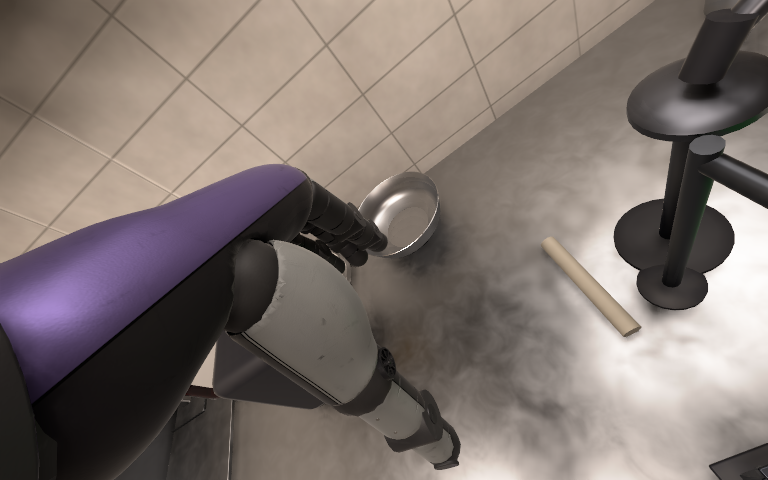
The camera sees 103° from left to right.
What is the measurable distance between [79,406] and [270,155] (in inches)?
36.07

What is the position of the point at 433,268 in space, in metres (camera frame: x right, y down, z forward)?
(0.130, 0.075, 0.813)

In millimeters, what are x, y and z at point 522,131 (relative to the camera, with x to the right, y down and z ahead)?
(390, -305, 869)

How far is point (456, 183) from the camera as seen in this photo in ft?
2.993

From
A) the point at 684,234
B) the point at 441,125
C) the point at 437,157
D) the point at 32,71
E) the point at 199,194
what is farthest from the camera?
the point at 437,157

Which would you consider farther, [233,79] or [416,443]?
[233,79]

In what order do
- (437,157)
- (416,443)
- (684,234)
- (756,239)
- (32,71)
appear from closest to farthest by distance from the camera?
(416,443) → (684,234) → (756,239) → (32,71) → (437,157)

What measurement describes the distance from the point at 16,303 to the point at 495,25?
40.81 inches

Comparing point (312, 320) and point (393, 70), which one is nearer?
point (312, 320)

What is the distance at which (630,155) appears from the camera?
672 millimetres

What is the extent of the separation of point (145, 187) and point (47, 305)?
3.278 feet

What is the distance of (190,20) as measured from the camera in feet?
2.136

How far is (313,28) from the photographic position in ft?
2.365

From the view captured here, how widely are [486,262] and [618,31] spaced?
0.754 meters

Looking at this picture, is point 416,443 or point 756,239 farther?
point 756,239

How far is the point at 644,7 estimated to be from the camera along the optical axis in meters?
0.914

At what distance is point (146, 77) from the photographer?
0.695m

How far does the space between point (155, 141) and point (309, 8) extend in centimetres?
50.4

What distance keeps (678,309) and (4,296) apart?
0.722 meters

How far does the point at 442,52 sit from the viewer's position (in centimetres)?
83.9

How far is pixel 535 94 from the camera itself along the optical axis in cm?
90.9

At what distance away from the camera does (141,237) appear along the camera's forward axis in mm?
92

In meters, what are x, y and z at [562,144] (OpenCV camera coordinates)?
(0.449, -0.240, 0.778)
